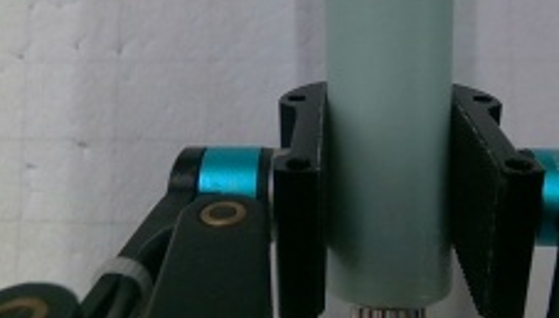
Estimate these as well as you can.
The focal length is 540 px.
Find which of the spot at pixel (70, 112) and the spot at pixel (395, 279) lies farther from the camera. the spot at pixel (70, 112)
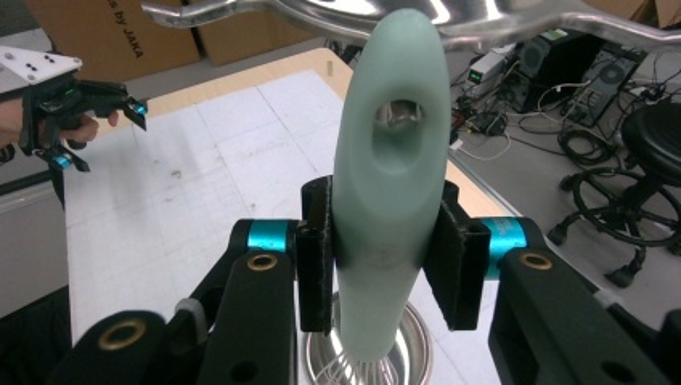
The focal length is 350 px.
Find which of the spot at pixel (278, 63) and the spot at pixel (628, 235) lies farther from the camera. the spot at pixel (628, 235)
